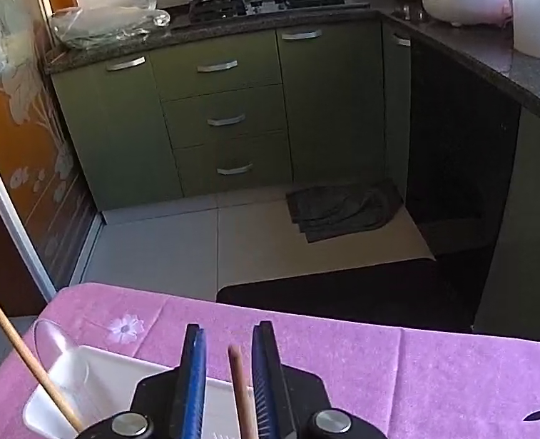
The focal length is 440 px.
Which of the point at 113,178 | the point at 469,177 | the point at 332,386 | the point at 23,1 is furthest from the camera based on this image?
the point at 113,178

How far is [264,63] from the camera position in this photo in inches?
61.07

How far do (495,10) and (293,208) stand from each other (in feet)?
3.703

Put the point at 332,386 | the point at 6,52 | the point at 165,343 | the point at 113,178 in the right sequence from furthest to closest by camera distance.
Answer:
1. the point at 113,178
2. the point at 6,52
3. the point at 165,343
4. the point at 332,386

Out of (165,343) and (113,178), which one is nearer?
(165,343)

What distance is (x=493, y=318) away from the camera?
3.319 ft

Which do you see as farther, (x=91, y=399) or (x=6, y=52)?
(x=6, y=52)

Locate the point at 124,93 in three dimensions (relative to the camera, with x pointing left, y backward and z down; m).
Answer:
(0.543, -1.555, -0.482)

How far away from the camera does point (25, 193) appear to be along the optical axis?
1.284 metres

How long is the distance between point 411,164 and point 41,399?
1.470m

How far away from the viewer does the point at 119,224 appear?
1916mm

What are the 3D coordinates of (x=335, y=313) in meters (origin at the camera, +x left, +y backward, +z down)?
(-0.212, -1.369, 0.297)

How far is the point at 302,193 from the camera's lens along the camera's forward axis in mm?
1925

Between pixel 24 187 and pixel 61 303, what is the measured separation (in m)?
0.976

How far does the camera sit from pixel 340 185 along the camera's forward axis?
6.305ft

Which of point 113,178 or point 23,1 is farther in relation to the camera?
point 113,178

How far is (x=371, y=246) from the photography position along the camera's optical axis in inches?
63.69

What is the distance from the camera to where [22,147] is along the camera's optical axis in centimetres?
129.4

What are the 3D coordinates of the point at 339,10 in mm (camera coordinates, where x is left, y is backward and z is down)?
(-269, -1476, -766)

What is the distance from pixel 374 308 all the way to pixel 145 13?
1.361m

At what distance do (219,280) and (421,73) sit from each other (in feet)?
3.220

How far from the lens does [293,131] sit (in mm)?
1729

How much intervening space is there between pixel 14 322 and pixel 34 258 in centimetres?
39.2
